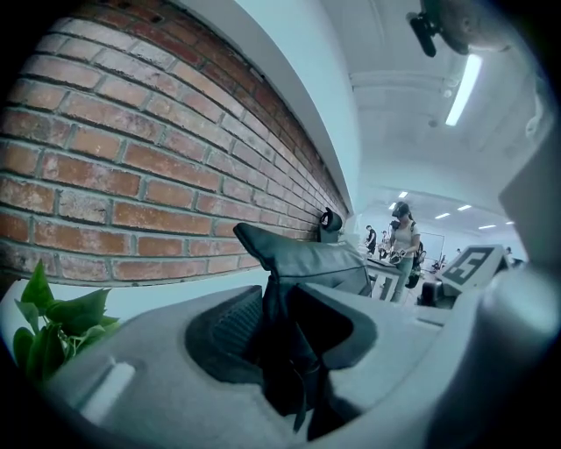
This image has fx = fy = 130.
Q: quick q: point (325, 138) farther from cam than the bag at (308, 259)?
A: Yep
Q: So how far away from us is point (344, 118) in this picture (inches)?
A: 30.4 in
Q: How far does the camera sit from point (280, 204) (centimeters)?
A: 57.6 cm
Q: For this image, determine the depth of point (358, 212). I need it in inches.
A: 94.0 in
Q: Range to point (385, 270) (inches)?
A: 39.6 in
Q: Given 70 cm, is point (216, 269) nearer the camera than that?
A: Yep
